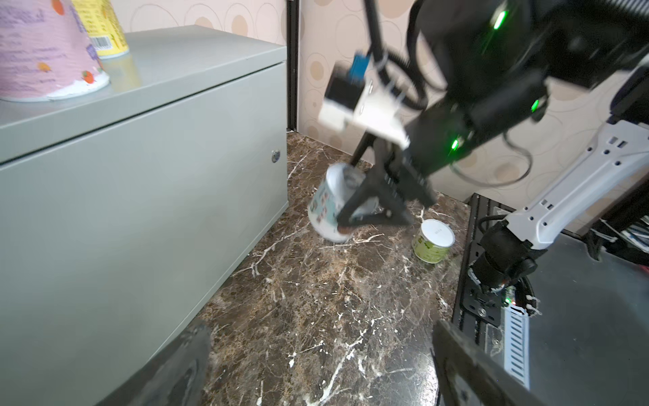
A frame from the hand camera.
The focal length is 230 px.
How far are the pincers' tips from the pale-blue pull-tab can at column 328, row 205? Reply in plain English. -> The gap is 18.4cm.
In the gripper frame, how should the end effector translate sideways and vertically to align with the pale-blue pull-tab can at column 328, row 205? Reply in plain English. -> You'd move 1.1cm right and 3.8cm down.
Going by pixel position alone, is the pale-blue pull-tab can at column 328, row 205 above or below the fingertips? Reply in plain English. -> The pale-blue pull-tab can at column 328, row 205 appears above the fingertips in the image.
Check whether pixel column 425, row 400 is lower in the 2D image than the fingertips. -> Yes.
